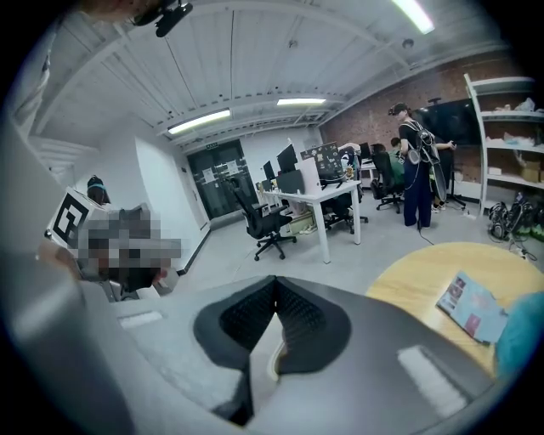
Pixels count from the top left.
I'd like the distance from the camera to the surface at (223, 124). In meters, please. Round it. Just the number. 2.8
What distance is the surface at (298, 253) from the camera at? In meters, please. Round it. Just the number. 1.6
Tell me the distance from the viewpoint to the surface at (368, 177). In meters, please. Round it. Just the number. 3.2
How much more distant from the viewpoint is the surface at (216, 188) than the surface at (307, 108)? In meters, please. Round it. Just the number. 1.0
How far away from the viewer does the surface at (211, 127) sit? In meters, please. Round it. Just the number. 2.7
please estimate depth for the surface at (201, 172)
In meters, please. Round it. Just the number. 3.8
